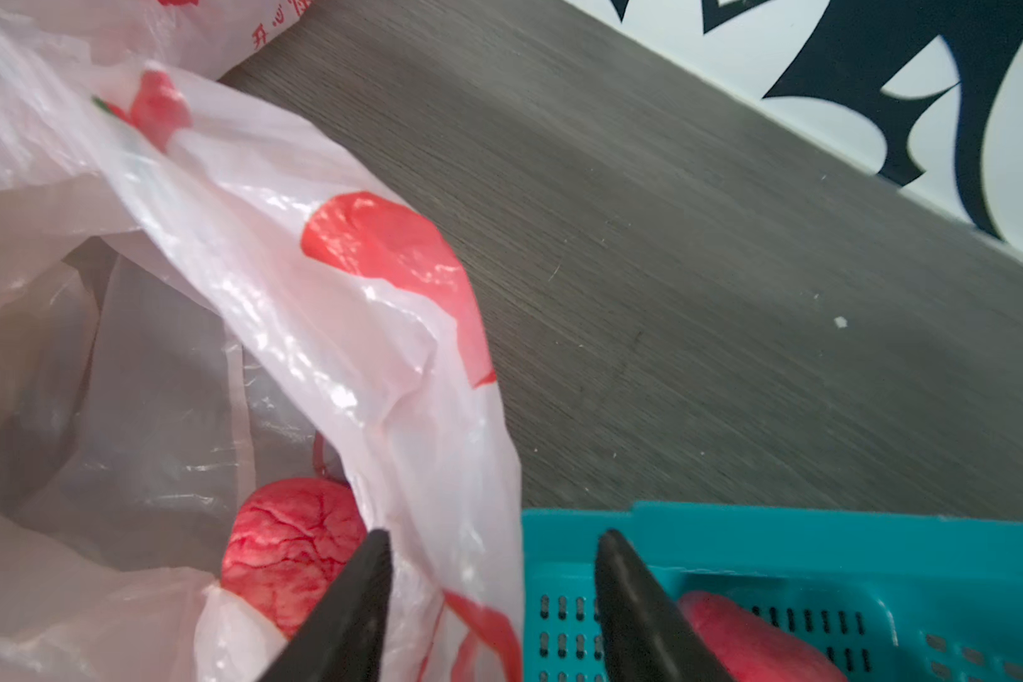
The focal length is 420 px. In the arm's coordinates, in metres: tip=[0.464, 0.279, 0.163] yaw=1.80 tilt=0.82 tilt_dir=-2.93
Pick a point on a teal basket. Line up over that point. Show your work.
Teal basket: at (769, 528)
Going straight down, the gripper lands at: (510, 547)
Gap right in the image ≈ 0.082 m
Gap up in the image ≈ 0.000 m
Image right, in the arm's axes = (cos(yaw), sin(yaw)) = (cos(1.80), sin(1.80)) = (-0.227, 0.974)
Image up, in the arm's axes = (-sin(yaw), cos(yaw)) = (-0.974, -0.227)
Move = gap right × image right + gap up × image up = 0.082 × (-0.227, 0.974) + 0.000 × (-0.974, -0.227) = (-0.019, 0.080) m
New position = tip + move = (0.464, 0.279) + (-0.019, 0.080) = (0.445, 0.359) m
Distance to move = √((-0.019)² + 0.080²) = 0.082 m
Lined up before the move (within 0.02 m)? 0.082 ≥ 0.02, so no
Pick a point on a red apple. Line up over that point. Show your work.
Red apple: at (762, 638)
Going straight down, the gripper lands at: (510, 547)
Gap right in the image ≈ 0.104 m
Gap up in the image ≈ -0.042 m
Image right, in the arm's axes = (cos(yaw), sin(yaw)) = (cos(1.80), sin(1.80)) = (-0.227, 0.974)
Image up, in the arm's axes = (-sin(yaw), cos(yaw)) = (-0.974, -0.227)
Move = gap right × image right + gap up × image up = 0.104 × (-0.227, 0.974) + (-0.042) × (-0.974, -0.227) = (0.017, 0.111) m
New position = tip + move = (0.464, 0.279) + (0.017, 0.111) = (0.481, 0.390) m
Distance to move = √(0.017² + 0.111²) = 0.112 m
Lined up before the move (within 0.02 m)? 0.112 ≥ 0.02, so no
